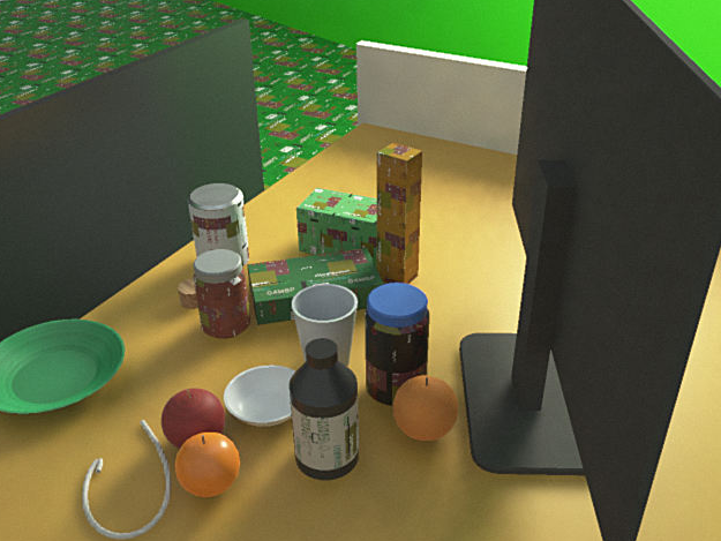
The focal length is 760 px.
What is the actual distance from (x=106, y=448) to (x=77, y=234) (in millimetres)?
617

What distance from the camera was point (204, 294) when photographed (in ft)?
2.986

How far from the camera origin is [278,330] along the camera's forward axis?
0.962 meters

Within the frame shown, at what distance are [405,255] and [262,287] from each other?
0.193m

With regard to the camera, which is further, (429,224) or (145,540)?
(429,224)

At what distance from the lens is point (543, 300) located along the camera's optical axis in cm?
74.2

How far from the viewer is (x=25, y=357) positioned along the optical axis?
914 mm

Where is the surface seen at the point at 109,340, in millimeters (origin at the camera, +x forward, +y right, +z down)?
(921, -304, 85)

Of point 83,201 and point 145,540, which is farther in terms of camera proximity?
point 83,201

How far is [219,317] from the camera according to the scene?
925mm

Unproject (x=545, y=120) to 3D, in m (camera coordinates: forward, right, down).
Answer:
(0.821, 0.199, -0.162)

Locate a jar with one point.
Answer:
(222, 293)

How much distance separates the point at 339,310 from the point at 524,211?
0.262 meters

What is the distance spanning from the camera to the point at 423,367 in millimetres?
826

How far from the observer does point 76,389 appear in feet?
2.853

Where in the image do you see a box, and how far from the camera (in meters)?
(305, 272), 1.006 meters

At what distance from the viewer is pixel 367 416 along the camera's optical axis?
2.729ft

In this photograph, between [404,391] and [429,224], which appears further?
[429,224]

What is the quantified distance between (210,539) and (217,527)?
1.3cm

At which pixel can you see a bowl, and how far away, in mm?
(260, 396), 856 mm
